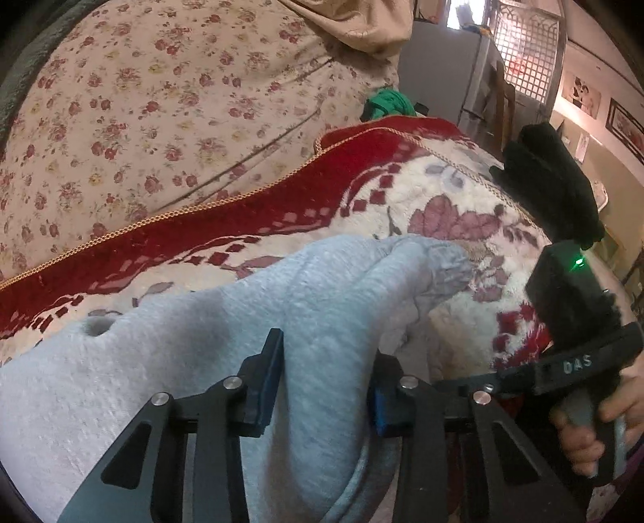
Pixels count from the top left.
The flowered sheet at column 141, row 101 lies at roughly 0.261 m from the camera.
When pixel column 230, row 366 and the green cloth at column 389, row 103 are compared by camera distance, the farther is the green cloth at column 389, row 103.
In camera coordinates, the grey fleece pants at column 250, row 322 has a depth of 0.129 m.
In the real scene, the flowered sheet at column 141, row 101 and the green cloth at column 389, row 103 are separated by 0.566 m, point to point.
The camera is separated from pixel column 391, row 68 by 0.547 m.
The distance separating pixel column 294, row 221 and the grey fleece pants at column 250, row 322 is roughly 0.290 m.
